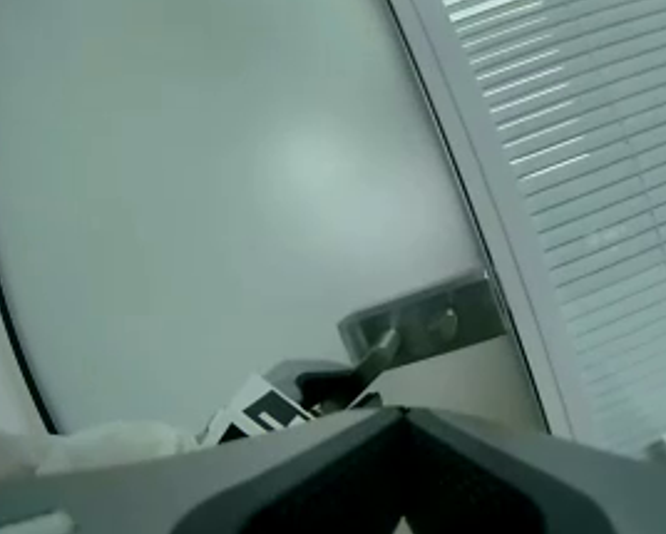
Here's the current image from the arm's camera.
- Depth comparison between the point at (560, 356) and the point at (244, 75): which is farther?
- The point at (244, 75).
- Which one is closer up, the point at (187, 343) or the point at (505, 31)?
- The point at (505, 31).
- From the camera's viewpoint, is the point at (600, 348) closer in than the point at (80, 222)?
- Yes.
